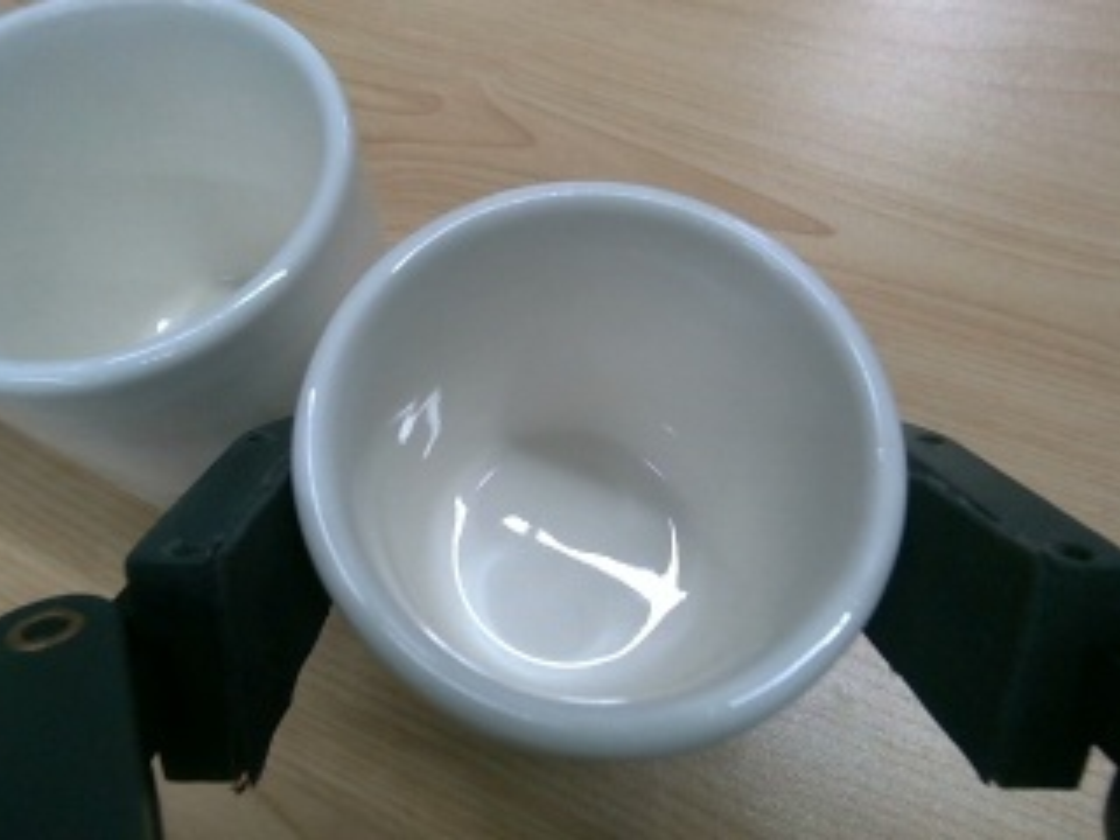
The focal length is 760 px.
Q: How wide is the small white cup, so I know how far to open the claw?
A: 5.5 centimetres.
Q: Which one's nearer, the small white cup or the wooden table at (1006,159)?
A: The small white cup.
